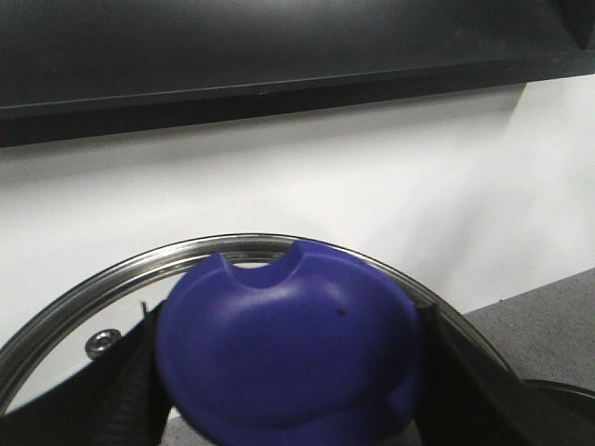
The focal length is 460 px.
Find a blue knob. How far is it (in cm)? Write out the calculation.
Location: (290, 352)
Endpoints: (156, 343), (419, 343)
Apparent span = 419 - 156 = 263 px
Physical span ≈ 5.4 cm
Distance from the camera = focal length * physical span / apparent span = 460 * 5.4 / 263 = 9.4 cm
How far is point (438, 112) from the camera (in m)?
0.429
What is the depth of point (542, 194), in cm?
54.3
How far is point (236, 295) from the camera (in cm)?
9.9
